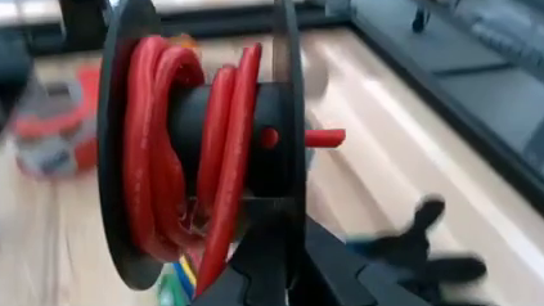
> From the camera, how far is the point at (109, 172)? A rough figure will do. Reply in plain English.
The camera is 4 inches from the point at (109, 172).
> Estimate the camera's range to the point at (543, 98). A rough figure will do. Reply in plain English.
Around 86 inches.
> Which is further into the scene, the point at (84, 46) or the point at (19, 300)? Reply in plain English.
The point at (84, 46), by depth.
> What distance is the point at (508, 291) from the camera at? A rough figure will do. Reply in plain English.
Somewhere near 13 inches.
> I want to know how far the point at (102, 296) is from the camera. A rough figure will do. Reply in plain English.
About 11 inches.
